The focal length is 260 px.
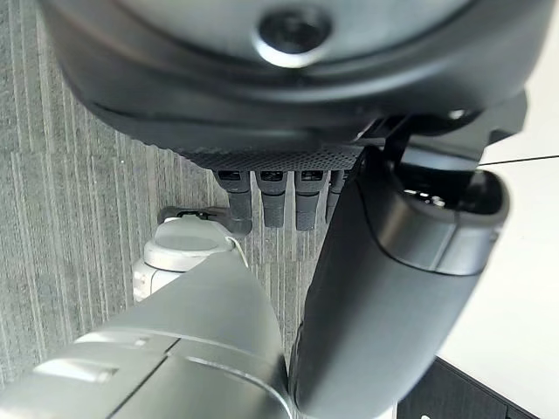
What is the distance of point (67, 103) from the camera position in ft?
1.59

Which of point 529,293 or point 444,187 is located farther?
point 529,293

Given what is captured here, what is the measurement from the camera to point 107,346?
0.289 ft

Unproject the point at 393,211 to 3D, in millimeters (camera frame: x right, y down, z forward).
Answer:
(21, -2, 54)

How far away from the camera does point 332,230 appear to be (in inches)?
2.84

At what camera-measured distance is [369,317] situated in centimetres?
6.5

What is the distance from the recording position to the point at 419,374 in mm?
73

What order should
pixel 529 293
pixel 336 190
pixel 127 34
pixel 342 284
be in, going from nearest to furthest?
pixel 127 34, pixel 342 284, pixel 336 190, pixel 529 293

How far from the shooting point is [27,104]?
0.47 m

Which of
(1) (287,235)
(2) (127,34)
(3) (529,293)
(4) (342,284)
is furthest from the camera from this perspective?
(1) (287,235)

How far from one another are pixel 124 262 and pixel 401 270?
0.62 m

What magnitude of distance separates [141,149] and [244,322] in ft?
1.74

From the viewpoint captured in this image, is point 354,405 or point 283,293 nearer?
point 354,405

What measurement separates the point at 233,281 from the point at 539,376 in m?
0.54

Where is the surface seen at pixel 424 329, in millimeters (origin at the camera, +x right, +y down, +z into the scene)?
(31, 26, 63)

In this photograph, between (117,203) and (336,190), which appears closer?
(336,190)

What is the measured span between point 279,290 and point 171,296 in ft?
1.84

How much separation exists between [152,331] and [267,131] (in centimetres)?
8.6

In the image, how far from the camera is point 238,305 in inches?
5.14

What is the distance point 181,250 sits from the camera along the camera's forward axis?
0.31 m

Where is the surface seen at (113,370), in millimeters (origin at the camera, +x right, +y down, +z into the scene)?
(-52, 44, 77)

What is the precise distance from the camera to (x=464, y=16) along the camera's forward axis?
1.60 inches

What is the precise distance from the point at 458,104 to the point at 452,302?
0.138ft
